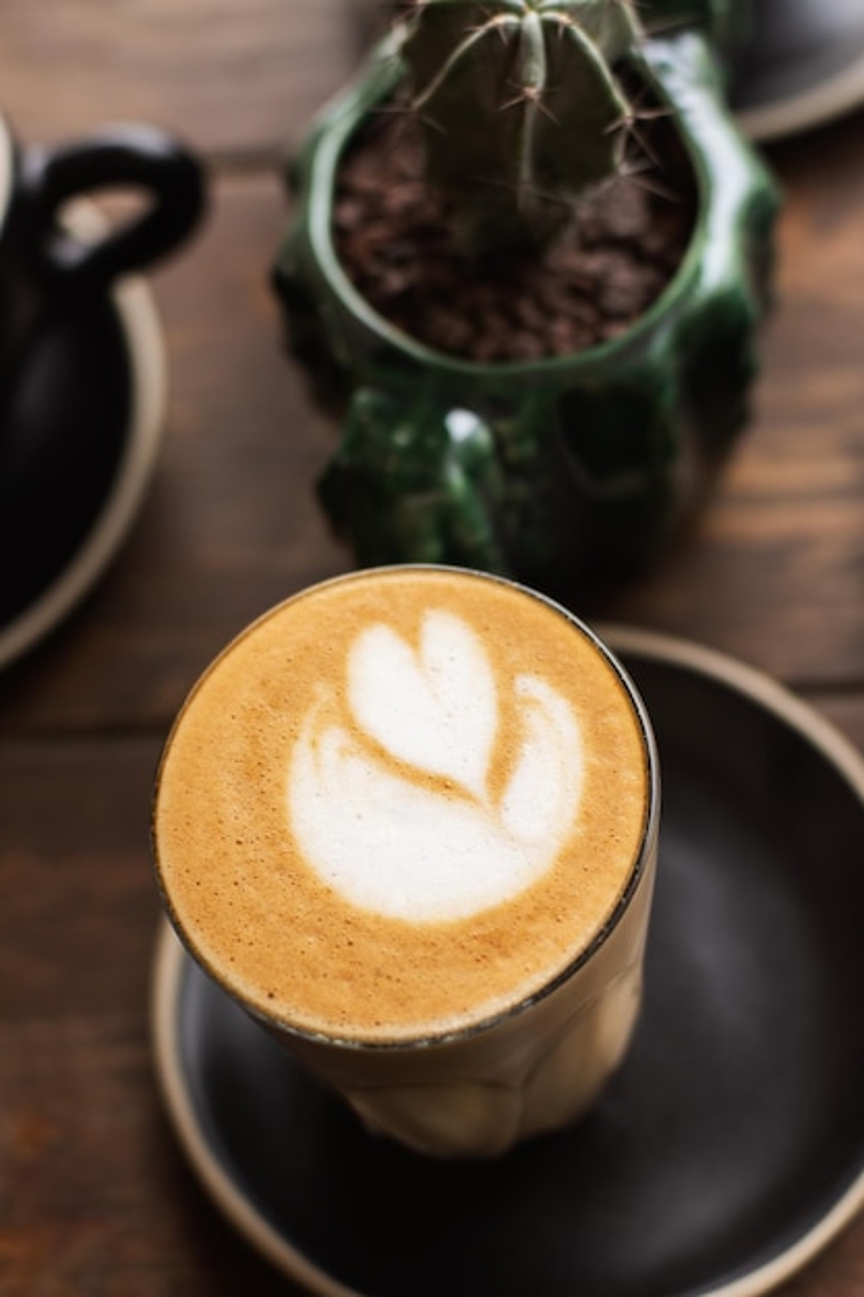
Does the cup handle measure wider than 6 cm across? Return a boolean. false
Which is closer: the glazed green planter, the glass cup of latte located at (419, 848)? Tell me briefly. The glass cup of latte, it seems.
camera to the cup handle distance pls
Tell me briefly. 52.6 cm or so.
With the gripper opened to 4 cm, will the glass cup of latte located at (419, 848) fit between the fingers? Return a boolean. false
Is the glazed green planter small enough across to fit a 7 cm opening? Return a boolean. false
